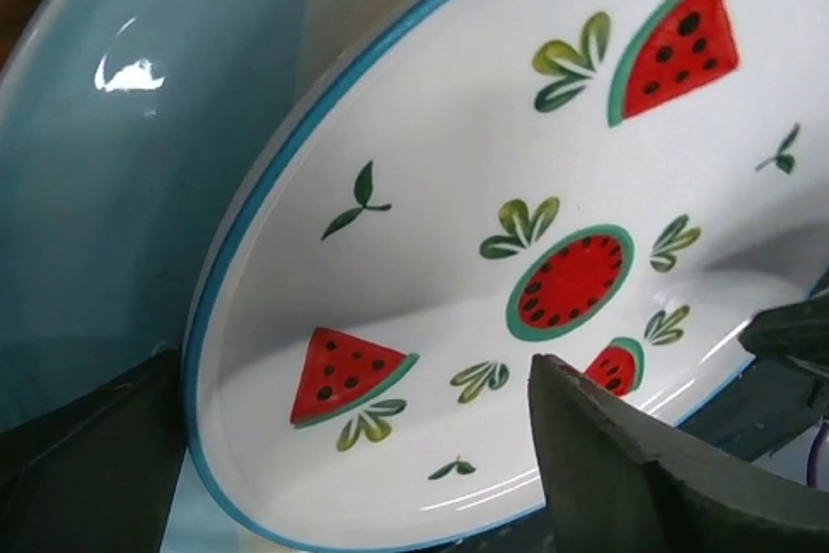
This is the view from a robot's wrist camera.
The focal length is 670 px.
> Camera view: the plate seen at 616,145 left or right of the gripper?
right
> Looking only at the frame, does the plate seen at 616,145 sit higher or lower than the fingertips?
higher
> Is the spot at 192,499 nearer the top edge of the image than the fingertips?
no
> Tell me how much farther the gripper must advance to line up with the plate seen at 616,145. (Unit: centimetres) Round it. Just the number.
4
